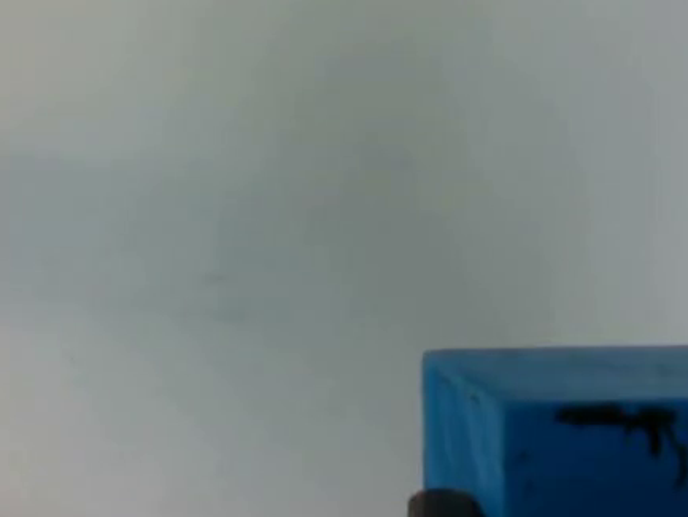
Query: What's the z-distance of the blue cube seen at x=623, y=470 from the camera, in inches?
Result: Approx. 3.9 inches
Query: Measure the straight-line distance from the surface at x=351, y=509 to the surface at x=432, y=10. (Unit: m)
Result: Approx. 0.190 metres
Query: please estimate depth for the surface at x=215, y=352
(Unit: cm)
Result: Approx. 34.1 centimetres
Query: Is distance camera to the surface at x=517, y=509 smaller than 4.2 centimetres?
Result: No
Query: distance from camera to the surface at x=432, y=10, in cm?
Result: Approx. 37.8 centimetres
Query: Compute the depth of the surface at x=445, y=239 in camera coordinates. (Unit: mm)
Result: Approx. 357 millimetres
